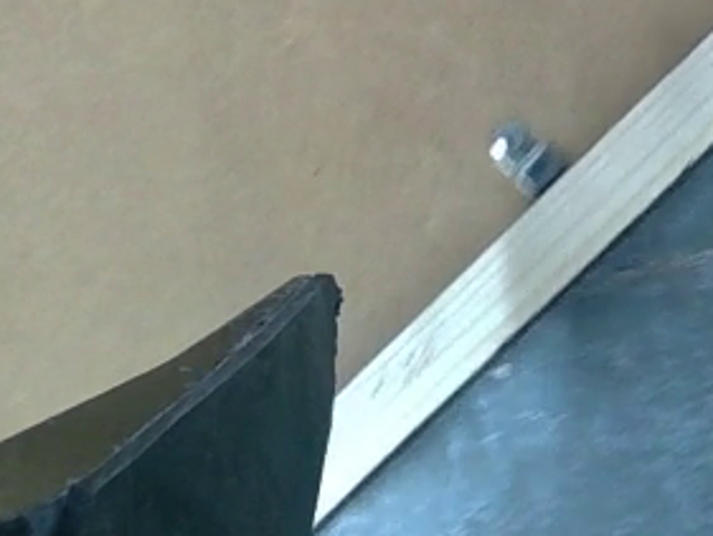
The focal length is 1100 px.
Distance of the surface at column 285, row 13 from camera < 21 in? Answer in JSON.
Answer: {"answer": true}
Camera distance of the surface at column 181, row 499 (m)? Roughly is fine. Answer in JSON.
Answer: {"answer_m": 0.10}
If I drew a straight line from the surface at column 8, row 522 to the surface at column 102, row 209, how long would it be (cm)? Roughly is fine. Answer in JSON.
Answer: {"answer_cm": 17}
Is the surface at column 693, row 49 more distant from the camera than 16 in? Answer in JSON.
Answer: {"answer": false}
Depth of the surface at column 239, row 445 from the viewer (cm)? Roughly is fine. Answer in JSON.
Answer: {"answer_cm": 11}
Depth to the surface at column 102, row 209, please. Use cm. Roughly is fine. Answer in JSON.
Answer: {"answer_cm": 24}
